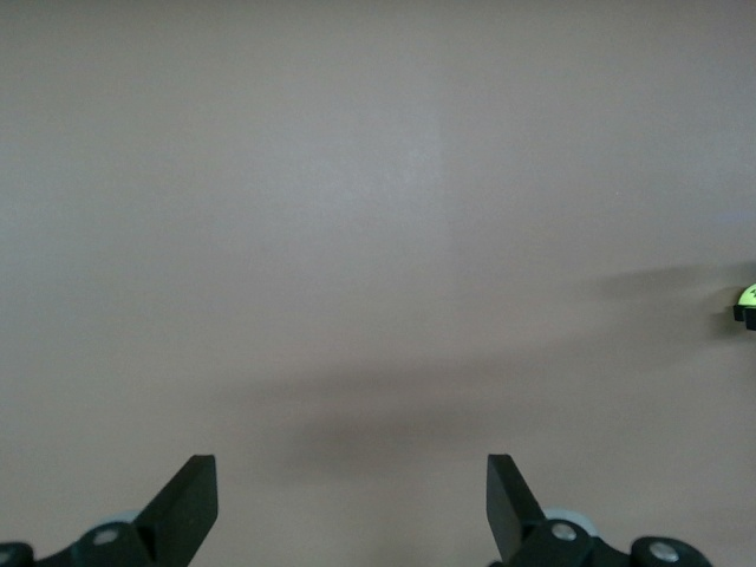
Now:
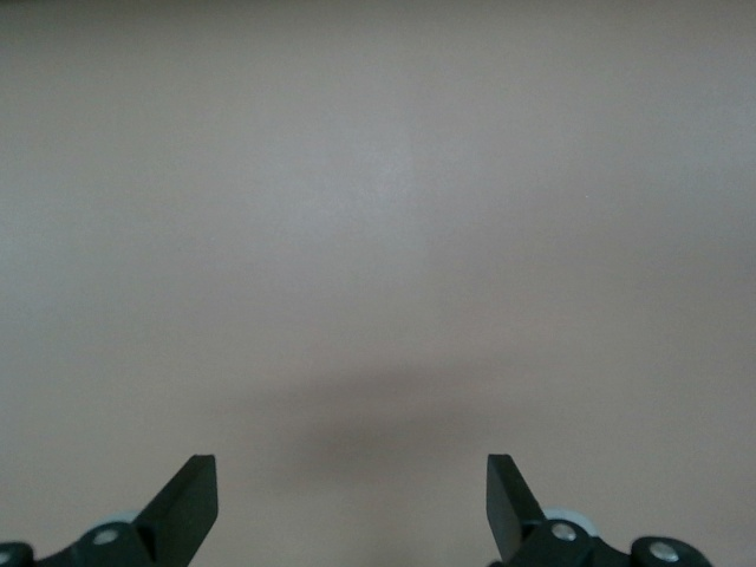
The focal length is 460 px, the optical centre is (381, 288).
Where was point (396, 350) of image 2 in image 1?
[414, 340]
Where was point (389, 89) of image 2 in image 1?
[421, 71]
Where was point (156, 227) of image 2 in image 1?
[174, 201]
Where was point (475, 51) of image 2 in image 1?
[512, 36]
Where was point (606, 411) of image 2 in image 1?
[624, 413]
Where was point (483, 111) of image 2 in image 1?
[517, 99]
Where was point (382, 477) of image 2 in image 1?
[392, 469]
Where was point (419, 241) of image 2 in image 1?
[444, 230]
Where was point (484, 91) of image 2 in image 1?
[519, 79]
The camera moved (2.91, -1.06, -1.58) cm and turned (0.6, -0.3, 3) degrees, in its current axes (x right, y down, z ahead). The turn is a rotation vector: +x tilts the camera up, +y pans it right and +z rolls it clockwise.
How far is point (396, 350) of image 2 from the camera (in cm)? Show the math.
Same point in image 1: (414, 340)
Lens distortion: small
Corrected for the turn = (414, 340) rotated by (-0.6, 0.3, -3) degrees = (419, 343)
Disparity in x = 419 − 396 = 23 px
Pixels from centre = 419 − 381 = 38 px
Depth = (focal length × move right − pixels from centre × move ahead) / disparity = (460 × 2.91 − 38 × (-1.58)) / 23 = (1338.6 − (-60.04)) / 23 = 1398.64 / 23 = 60.8 cm
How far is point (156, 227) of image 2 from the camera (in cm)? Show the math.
Same point in image 1: (174, 201)
Lens distortion: small
Corrected for the turn = (174, 201) rotated by (-0.6, 0.3, -3) degrees = (173, 217)
Disparity in x = 173 − 156 = 17 px
Pixels from centre = 173 − 381 = -208 px
Depth = (focal length × move right − pixels from centre × move ahead) / disparity = (460 × 2.91 − (-208) × (-1.58)) / 17 = (1338.6 − 328.64) / 17 = 1009.96 / 17 = 59.4 cm
